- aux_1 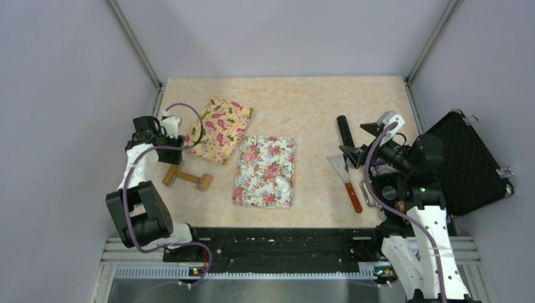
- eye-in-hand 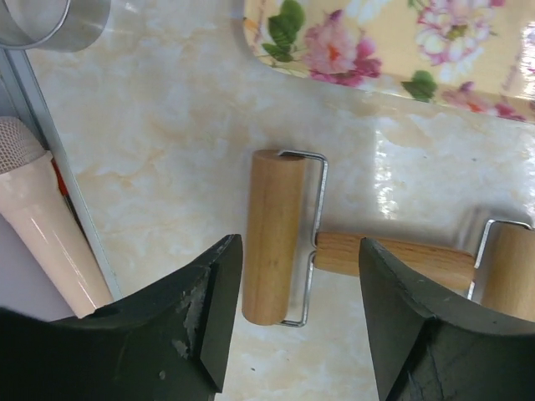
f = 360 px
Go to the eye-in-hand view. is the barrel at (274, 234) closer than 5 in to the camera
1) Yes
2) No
2)
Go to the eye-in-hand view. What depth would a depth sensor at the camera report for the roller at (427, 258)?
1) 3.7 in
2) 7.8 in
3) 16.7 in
2)
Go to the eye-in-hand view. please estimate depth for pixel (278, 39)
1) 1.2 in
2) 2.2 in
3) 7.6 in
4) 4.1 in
3)
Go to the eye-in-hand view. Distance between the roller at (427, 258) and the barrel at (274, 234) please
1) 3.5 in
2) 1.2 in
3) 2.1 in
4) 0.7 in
1)
